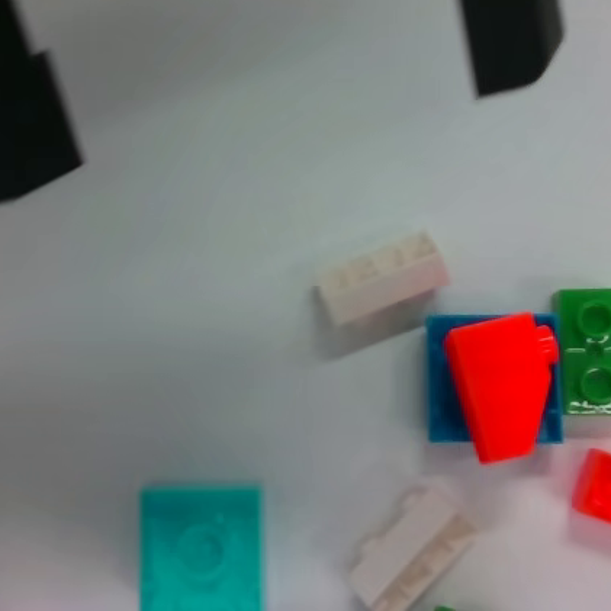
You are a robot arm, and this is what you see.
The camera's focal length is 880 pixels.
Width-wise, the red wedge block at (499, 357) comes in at 0.8 inches.
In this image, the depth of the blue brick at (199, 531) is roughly 8.9 inches.
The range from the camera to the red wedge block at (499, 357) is 8.1 inches.
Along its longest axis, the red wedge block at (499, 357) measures 1.2 inches.
